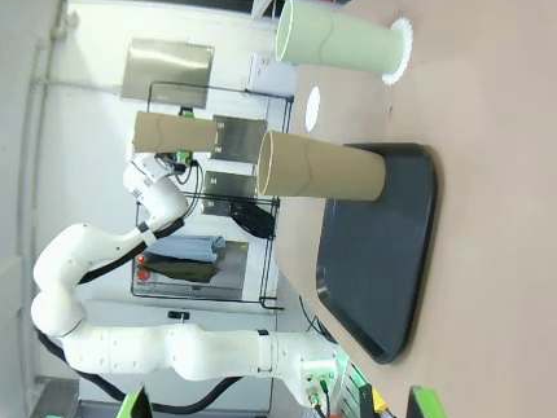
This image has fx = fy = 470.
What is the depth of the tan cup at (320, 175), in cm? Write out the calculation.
Real span ≈ 7.0 cm
Edge pixels: (319, 197), (324, 143)
Apparent span = √((324 − 319)² + (197 − 143)²) = 54 px
Depth = focal length × real span / apparent span = 470 × 7.0 / 54 = 60.9 cm
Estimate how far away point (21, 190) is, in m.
3.70
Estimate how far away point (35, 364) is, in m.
4.45
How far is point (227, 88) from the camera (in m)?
4.06
